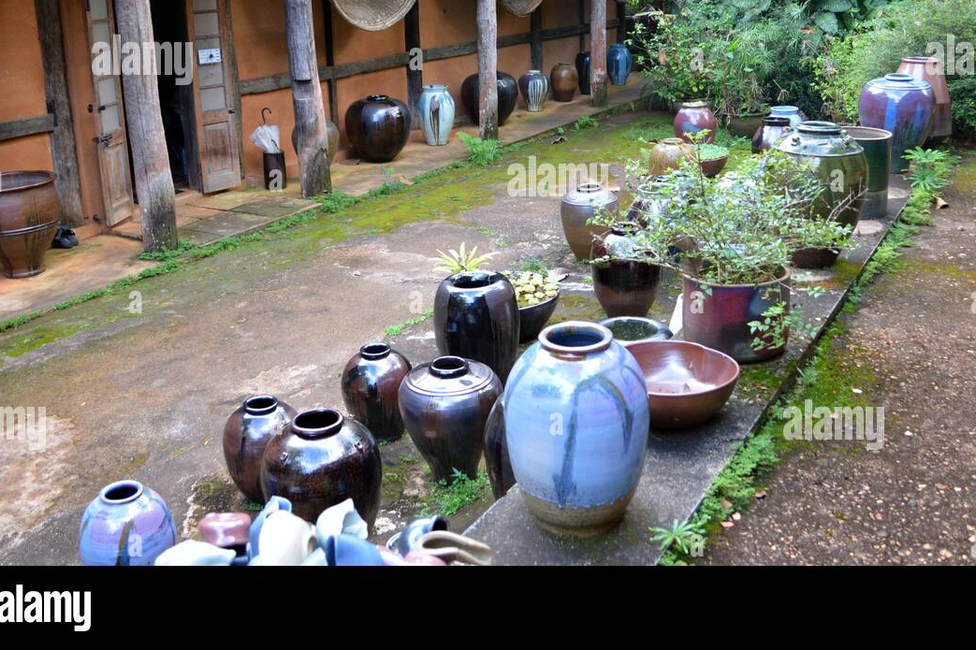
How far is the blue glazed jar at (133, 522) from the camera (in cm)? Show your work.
Opposite edges: (79, 528), (177, 528)
Actual size ≈ 32.8 cm
Size in the image = 177 − 79 = 98 px
Focal length ≈ 1000 px
Depth = focal length × actual size ÷ size in the image = 1000 × 32.8 ÷ 98 = 334.7 cm
